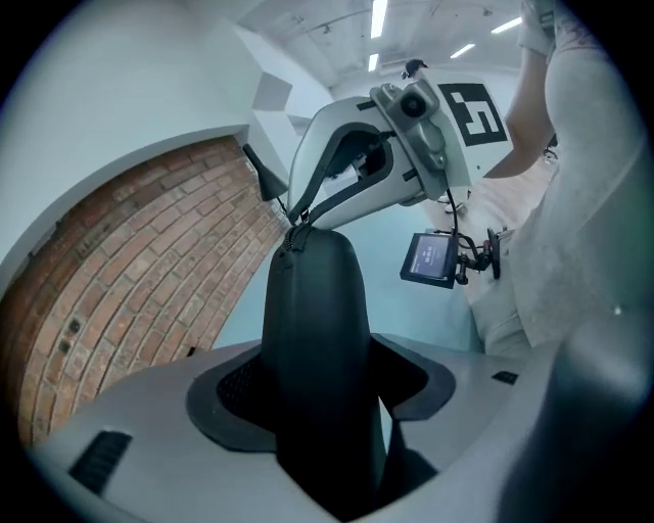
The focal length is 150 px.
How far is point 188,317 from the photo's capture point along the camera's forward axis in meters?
0.427

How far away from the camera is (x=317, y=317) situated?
81 millimetres

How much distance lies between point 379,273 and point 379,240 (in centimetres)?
15.0

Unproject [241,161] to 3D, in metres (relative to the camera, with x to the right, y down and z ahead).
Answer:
(-0.479, -0.571, 0.731)

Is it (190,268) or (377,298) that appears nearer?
(377,298)

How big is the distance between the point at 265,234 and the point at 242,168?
0.410 meters

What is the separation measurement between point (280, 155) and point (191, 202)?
57.4 centimetres

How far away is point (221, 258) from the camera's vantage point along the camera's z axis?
591 millimetres

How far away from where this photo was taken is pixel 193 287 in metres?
0.466

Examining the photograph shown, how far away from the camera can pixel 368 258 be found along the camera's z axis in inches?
18.19

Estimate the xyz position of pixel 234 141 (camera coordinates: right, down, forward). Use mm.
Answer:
(-523, -692, 680)

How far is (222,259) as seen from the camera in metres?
0.595

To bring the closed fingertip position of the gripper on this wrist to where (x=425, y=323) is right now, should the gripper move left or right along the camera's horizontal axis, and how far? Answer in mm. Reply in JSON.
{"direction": "right", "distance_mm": 181}

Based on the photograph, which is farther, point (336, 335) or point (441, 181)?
point (441, 181)

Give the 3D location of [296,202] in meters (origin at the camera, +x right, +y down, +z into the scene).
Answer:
(-0.018, -0.037, 0.093)

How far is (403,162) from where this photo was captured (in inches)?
3.78

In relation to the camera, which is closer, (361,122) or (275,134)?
(361,122)

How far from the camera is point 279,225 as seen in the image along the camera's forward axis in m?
0.982

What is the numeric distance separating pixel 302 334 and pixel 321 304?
0.019m

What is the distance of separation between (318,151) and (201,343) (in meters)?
0.695

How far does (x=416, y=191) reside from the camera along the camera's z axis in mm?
104

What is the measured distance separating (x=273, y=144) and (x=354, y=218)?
38.06 inches

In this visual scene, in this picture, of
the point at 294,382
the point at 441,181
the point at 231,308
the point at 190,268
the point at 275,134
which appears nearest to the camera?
the point at 294,382

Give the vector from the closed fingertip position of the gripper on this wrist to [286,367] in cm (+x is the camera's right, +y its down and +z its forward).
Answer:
(-2.9, 0.4, -3.7)

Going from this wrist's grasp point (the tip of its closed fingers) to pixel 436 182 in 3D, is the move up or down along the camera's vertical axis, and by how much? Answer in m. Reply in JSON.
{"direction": "up", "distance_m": 0.118}

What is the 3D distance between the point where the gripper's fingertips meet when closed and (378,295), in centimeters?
26.9

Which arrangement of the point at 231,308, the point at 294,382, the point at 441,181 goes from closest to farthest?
the point at 294,382 → the point at 441,181 → the point at 231,308
